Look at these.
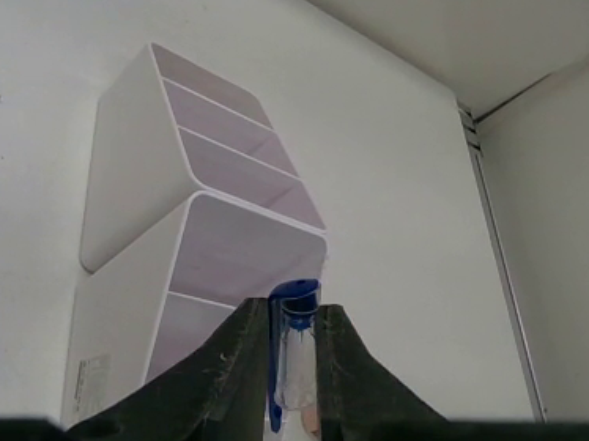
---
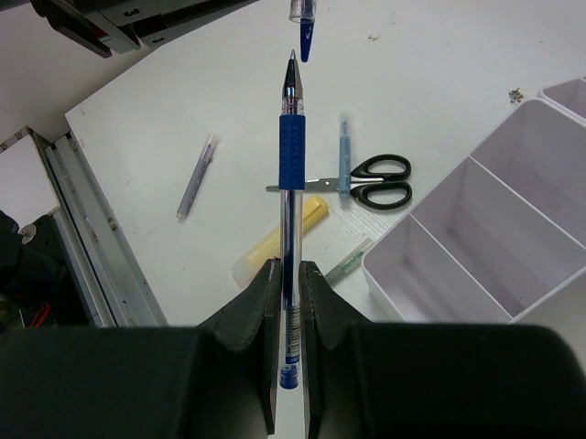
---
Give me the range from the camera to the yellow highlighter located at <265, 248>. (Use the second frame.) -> I'd estimate 36.7 cm.
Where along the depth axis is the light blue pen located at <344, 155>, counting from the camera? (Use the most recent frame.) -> It's 38.8 cm away.
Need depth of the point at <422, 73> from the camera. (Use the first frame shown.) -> The depth is 85.2 cm.
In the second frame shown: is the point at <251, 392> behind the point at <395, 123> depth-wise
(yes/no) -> No
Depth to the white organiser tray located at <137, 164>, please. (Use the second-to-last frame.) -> Roughly 36.0 cm from the viewpoint.
